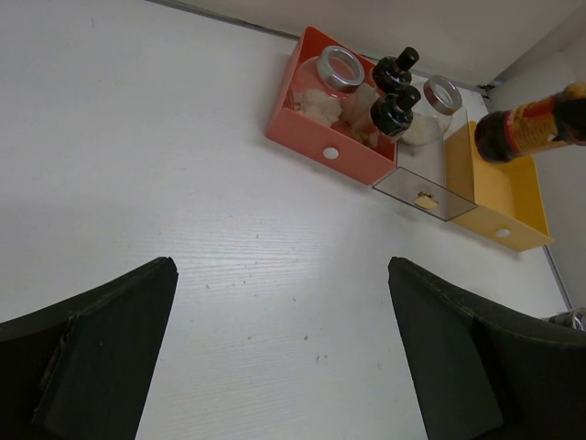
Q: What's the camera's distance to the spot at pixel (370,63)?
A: 0.577 m
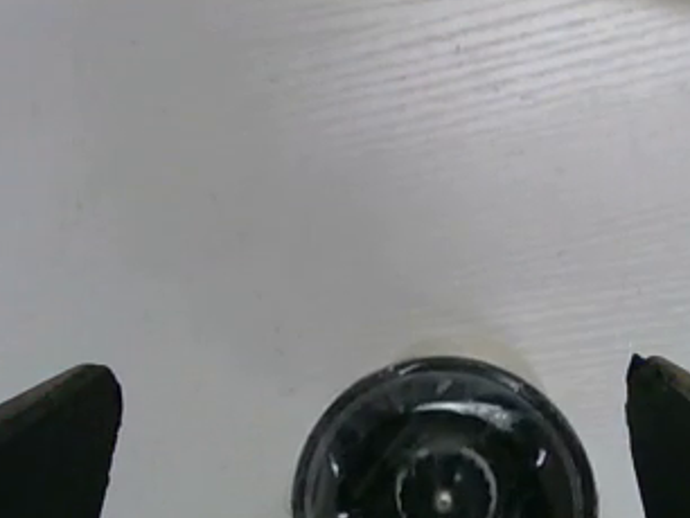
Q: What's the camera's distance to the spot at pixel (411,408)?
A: 0.181 m
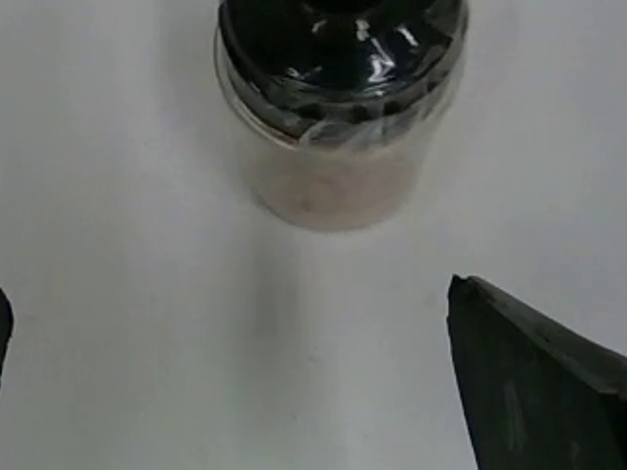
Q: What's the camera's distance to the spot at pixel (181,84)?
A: 0.279 m
